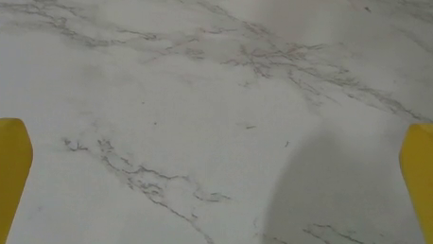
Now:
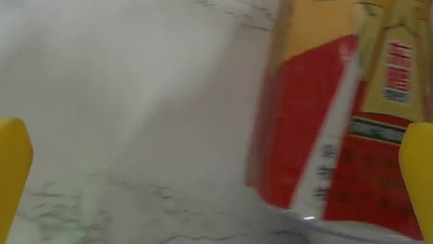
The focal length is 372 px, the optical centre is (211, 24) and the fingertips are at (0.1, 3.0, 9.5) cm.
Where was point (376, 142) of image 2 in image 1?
out of view
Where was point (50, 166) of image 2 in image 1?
[350, 219]
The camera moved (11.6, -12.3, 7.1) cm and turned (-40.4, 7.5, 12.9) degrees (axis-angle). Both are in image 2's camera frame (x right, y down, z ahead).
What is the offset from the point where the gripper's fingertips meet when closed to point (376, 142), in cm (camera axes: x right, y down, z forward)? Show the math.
Same point in image 1: out of view, so can't triangulate
Depth ≈ 11.1 cm
Right of the camera = (x − centre x) × depth / focal length = (376 − 211) × 11.1 / 372 = 4.9 cm
Down from the camera = (y − centre y) × depth / focal length = (142 − 24) × 11.1 / 372 = 3.5 cm
From the fingertips = (right, down, depth) − fingertips = (4.9, 3.5, 11.1) − (0.1, 3.0, 9.5) = (4.8, 0.5, 1.6) cm
Between the fingers? maybe
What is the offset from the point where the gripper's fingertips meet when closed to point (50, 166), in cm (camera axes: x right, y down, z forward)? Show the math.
Same point in image 1: (350, 219)
Lens distortion: small
With the camera's turn undone = (350, 219) rotated by (40.4, -7.5, -12.9) degrees = (295, -87)
Parallax in y = -87 − 166 = -253 px
Pixels from centre = -87 − 24 = -111 px
Depth = (focal length × move down − pixels from centre × move ahead) / parallax = (372 × (-12.3) − (-111) × 7.1) / (-253) = (-4575.6 − (-788.1)) / (-253) = -3787.5 / (-253) = 15.0 cm
Right of the camera = (x − centre x) × depth / focal length = (50 − 211) × 15.0 / 372 = -6.5 cm
Down from the camera = (y − centre y) × depth / focal length = (166 − 24) × 15.0 / 372 = 5.7 cm
From the fingertips = (right, down, depth) − fingertips = (-6.5, 5.7, 15.0) − (0.1, 3.0, 9.5) = (-6.6, 2.7, 5.5) cm
Between the fingers? no
